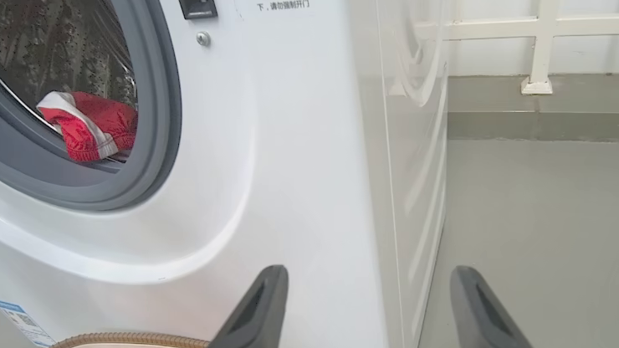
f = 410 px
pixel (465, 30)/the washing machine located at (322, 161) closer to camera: the washing machine located at (322, 161)
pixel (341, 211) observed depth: 279 mm
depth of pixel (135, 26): 283 mm
